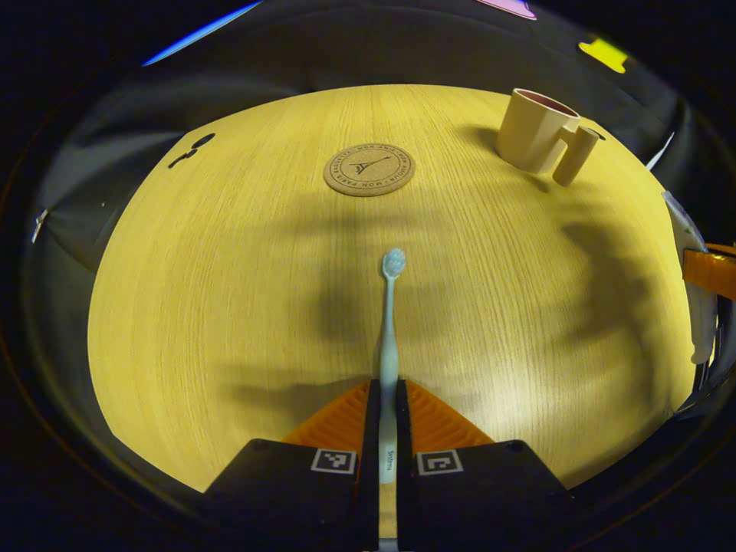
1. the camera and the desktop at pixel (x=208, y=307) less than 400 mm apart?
Yes
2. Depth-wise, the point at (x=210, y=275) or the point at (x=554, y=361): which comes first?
The point at (x=554, y=361), I think.
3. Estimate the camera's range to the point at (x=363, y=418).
Around 94 mm.
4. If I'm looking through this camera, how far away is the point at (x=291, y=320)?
Estimated at 168 mm.
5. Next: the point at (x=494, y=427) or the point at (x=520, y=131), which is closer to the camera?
The point at (x=494, y=427) is nearer.
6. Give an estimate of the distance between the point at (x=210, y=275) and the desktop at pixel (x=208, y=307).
approx 34 mm
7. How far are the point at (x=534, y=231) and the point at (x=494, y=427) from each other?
Best guess: 184 mm.
